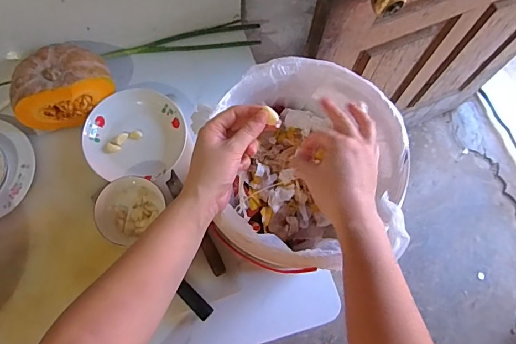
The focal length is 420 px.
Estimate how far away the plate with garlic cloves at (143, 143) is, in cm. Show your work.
Endpoints: (81, 135), (187, 135)
Actual size ≈ 20.2 cm
Size in the image = 187 - 81 = 106 px
Depth = focal length · actual size / size in the image = 420 · 20.2 / 106 = 80.0 cm
